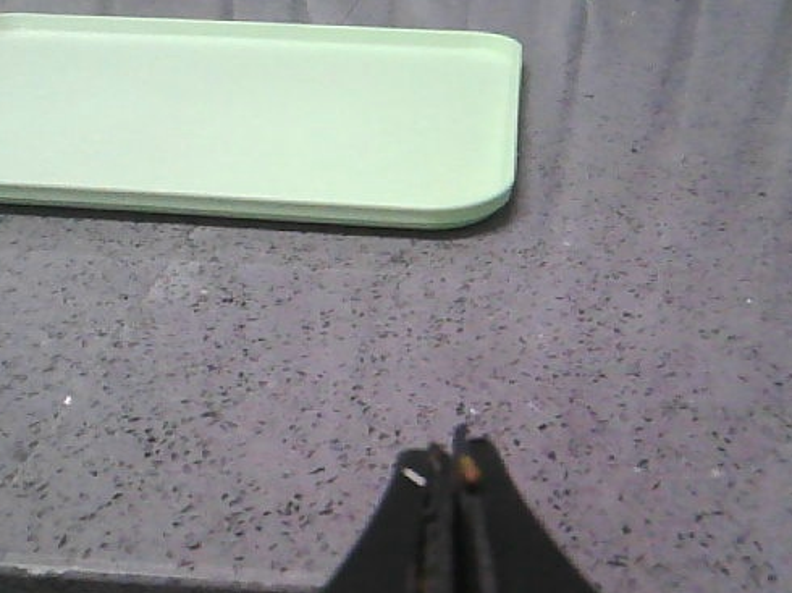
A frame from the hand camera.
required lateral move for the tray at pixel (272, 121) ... left
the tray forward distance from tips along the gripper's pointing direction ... 31.6 cm
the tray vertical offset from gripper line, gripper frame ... 0.8 cm up
